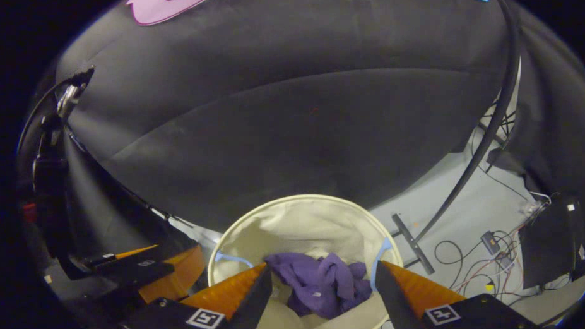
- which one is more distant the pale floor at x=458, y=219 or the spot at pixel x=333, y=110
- the pale floor at x=458, y=219
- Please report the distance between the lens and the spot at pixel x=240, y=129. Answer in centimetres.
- approximately 48cm
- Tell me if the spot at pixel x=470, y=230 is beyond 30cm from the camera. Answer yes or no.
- yes
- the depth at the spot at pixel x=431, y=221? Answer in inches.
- approximately 18in
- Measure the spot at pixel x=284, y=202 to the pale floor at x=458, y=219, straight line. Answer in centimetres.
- approximately 88cm
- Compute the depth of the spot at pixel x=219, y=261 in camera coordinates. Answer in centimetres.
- approximately 36cm
